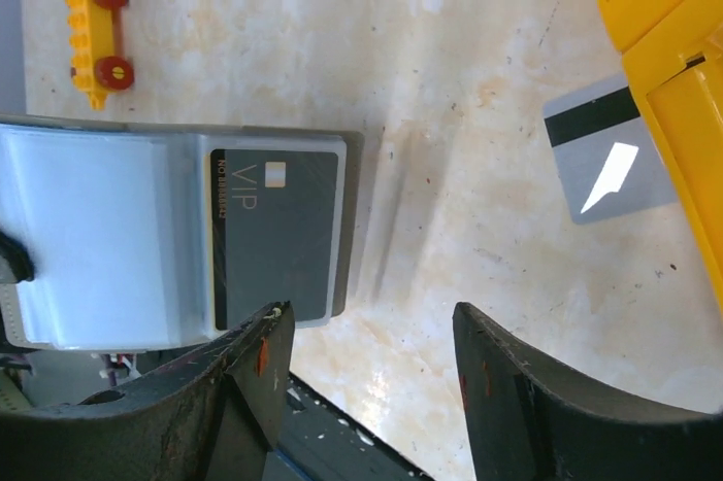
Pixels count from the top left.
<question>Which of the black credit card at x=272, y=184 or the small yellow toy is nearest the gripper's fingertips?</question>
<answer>black credit card</answer>
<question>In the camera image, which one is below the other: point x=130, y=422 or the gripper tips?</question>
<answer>point x=130, y=422</answer>
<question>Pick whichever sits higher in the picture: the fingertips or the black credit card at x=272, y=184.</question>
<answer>the black credit card at x=272, y=184</answer>
